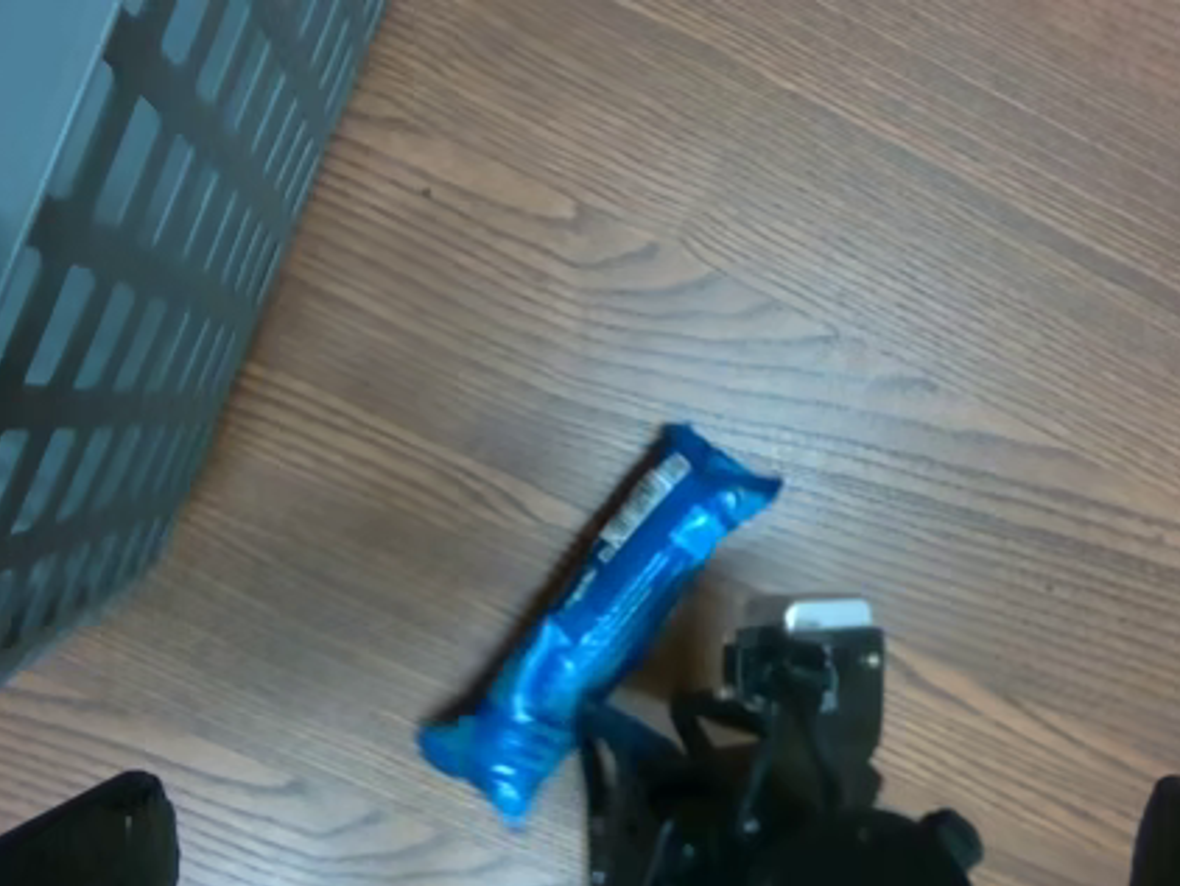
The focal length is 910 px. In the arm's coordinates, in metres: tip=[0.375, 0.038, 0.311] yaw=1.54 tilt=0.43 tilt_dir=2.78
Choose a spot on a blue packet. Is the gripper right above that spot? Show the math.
Blue packet: at (703, 493)
Where the gripper would land: (532, 541)
Offset right in the image ≈ 0.067 m
Offset up in the image ≈ 0.024 m
Image right, in the arm's axes = (cos(yaw), sin(yaw)) = (cos(1.54), sin(1.54)) = (0.031, 1.000)
Image up, in the arm's axes = (-sin(yaw), cos(yaw)) = (-1.000, 0.031)
Move = offset right · image right + offset up · image up = 0.067 · (0.031, 1.000) + 0.024 · (-1.000, 0.031) = (-0.022, 0.068) m
Goal = tip + move = (0.375, 0.038) + (-0.022, 0.068) = (0.353, 0.106) m
Distance to move = √((-0.022)² + 0.068²) = 0.071 m
Lined up (within 0.02 m)? 0.071 ≥ 0.02, so no
